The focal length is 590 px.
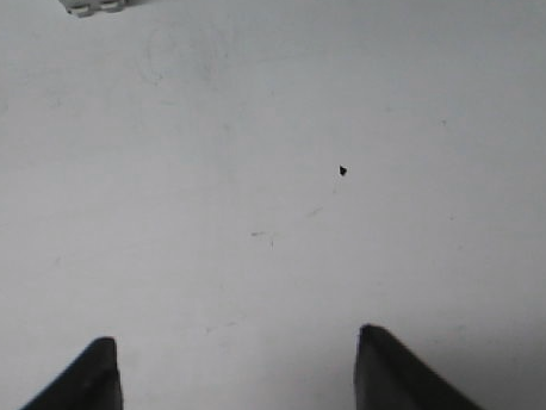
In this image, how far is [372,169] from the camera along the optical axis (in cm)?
32.0

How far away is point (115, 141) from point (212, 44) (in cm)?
7.9

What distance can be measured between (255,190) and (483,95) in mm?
134

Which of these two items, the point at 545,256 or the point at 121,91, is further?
the point at 121,91

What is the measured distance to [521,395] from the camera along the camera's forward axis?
291 mm

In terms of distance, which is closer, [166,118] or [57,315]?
[57,315]

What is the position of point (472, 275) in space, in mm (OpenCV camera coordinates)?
(101, 36, 306)

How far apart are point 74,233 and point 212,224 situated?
75 millimetres

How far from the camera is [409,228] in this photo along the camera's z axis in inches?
12.31

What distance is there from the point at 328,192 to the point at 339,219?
0.02m

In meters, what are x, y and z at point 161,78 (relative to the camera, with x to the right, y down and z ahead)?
(-0.064, -0.073, 0.335)

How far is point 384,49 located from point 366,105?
1.39 inches

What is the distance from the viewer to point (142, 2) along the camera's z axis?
347mm

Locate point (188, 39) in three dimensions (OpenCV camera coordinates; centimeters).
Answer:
(-4.9, -9.6, 34.1)

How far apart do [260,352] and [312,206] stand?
8.1cm

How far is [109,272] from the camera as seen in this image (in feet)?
1.01

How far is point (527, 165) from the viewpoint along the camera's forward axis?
0.32 m

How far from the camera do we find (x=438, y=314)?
30.1cm

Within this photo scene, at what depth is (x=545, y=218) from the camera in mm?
314

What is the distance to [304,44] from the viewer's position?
33.9 cm
